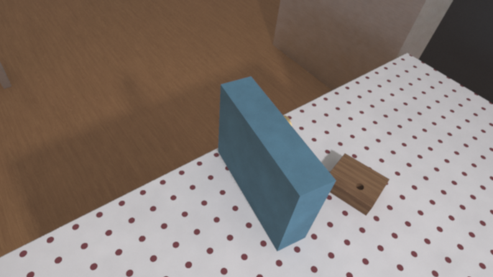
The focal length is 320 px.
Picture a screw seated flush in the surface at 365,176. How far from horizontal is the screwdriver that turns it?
90°
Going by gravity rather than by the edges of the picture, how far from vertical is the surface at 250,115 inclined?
90°
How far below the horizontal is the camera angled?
48°
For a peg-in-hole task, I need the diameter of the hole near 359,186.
1.2cm
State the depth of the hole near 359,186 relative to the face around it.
1.0cm
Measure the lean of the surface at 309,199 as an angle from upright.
0°
